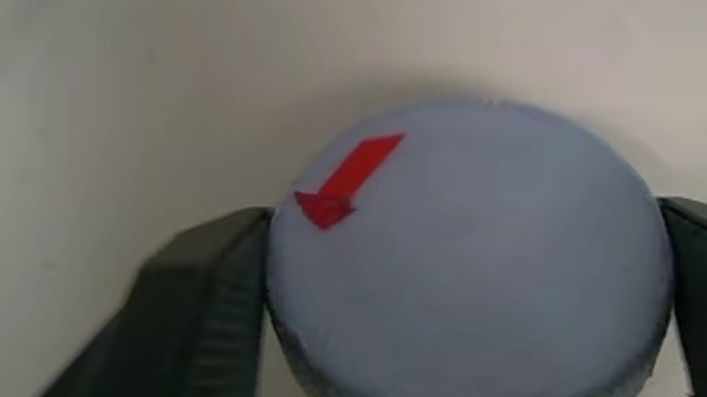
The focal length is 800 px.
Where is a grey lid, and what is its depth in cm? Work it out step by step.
Location: (477, 321)
Edge pixels: (268, 283), (671, 283)
Apparent span = 671 - 268 = 403 px
True span ≈ 4.5 cm
Distance from the camera = focal length × true span / apparent span = 800 × 4.5 / 403 = 8.9 cm
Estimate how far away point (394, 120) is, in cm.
10.4
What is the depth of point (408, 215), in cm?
9.2
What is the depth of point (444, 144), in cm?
9.9
